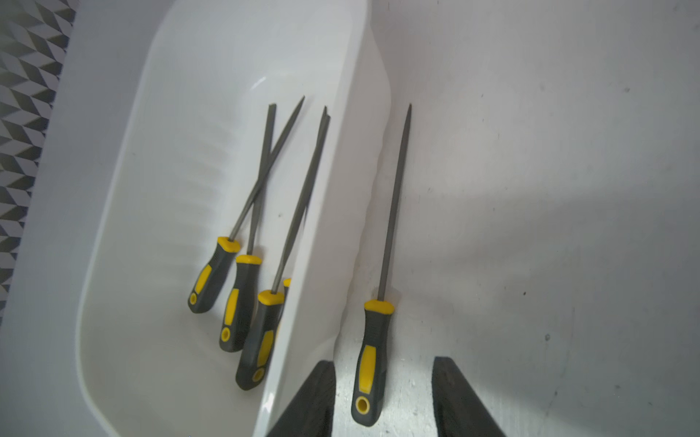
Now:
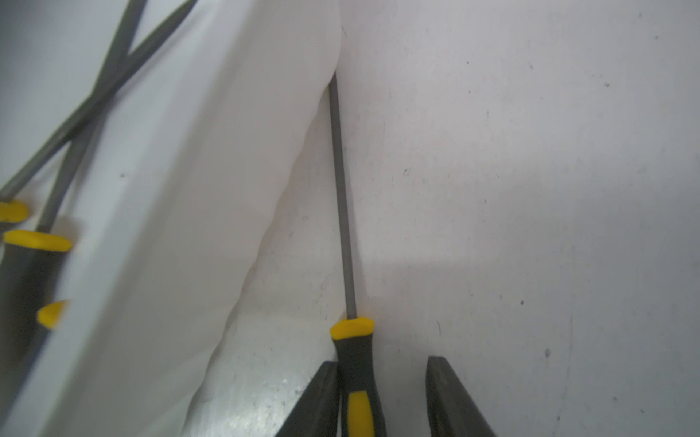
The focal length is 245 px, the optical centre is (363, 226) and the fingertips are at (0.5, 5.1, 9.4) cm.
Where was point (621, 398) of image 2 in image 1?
[619, 385]
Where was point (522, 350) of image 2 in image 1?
[523, 332]
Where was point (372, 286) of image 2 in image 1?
[403, 274]
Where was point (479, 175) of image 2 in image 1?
[489, 188]
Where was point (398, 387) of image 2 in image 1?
[420, 347]
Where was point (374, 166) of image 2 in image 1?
[406, 187]
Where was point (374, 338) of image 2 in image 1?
[398, 312]
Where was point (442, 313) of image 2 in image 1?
[454, 297]
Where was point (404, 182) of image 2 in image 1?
[428, 198]
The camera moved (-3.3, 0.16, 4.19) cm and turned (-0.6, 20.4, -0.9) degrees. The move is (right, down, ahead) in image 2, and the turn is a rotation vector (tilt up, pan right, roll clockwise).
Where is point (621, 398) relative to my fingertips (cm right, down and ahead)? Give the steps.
Match in image 1: (619, 385)
Lens distortion: small
Corrected for the turn = (619, 385) rotated by (0.6, -20.4, 0.9) degrees = (479, 348)
Disparity in x = 479 − 621 = -142 px
Pixels from centre = 479 − 363 = 116 px
Depth = (focal length × move right − pixels from centre × move ahead) ÷ disparity = (245 × (-3.3) − 116 × 4.19) ÷ (-142) = (-808.5 − 486.04) ÷ (-142) = -1294.54 ÷ (-142) = 9.1 cm
Right of the camera ≈ 9.6 cm
Down from the camera ≈ 6.0 cm
From the fingertips = (right, down, depth) − fingertips = (9.6, 6.0, 9.1) − (0.5, 5.1, 9.4) = (9.1, 0.9, -0.3) cm
Is that point where the fingertips would close? no
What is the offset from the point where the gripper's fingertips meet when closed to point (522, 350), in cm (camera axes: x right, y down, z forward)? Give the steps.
Match in image 1: (523, 332)
Lens distortion: small
Corrected for the turn = (523, 332) rotated by (0.6, -20.4, 0.9) degrees = (417, 316)
Disparity in x = 417 − 522 = -105 px
Pixels from centre = 417 − 363 = 54 px
Depth = (focal length × move right − pixels from centre × move ahead) ÷ disparity = (245 × (-3.3) − 54 × 4.19) ÷ (-105) = (-808.5 − 226.26) ÷ (-105) = -1034.76 ÷ (-105) = 9.9 cm
Right of the camera ≈ 6.4 cm
Down from the camera ≈ 4.7 cm
From the fingertips = (right, down, depth) − fingertips = (6.4, 4.7, 9.9) − (0.5, 5.1, 9.4) = (5.9, -0.4, 0.5) cm
Is that point where the fingertips would close? no
